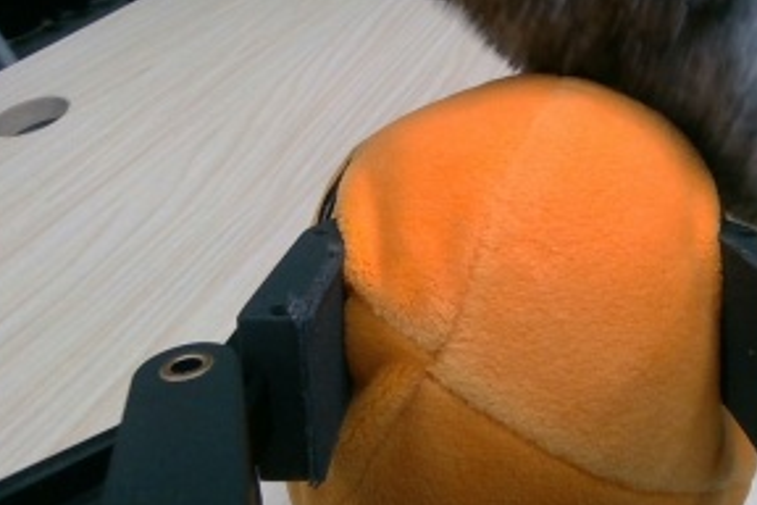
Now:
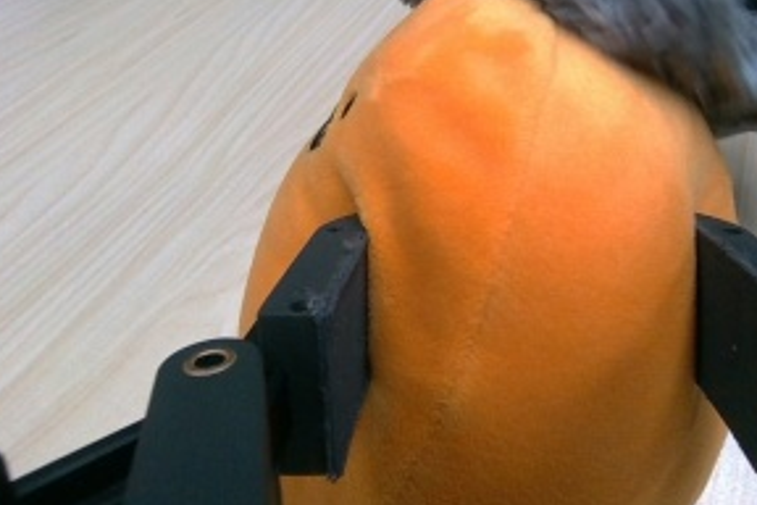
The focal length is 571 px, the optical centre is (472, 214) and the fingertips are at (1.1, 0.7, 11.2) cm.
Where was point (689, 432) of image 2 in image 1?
[718, 457]
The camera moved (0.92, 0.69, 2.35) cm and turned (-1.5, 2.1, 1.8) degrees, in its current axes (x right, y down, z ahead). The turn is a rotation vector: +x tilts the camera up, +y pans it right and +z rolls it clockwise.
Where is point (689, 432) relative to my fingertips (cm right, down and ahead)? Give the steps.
Match in image 1: (718, 457)
Lens distortion: small, but the shift is too small to rely on once the turn is undone
Depth by eye ~ 9.2 cm
Right of the camera = (x - centre x) * depth / focal length = (689 - 472) * 9.2 / 571 = 3.5 cm
Down from the camera = (y - centre y) * depth / focal length = (432 - 214) * 9.2 / 571 = 3.5 cm
Offset = (right, down, depth) - fingertips = (3.5, 3.5, 9.2) - (1.1, 0.7, 11.2) = (2.4, 2.8, -2.0) cm
Between the fingers? no
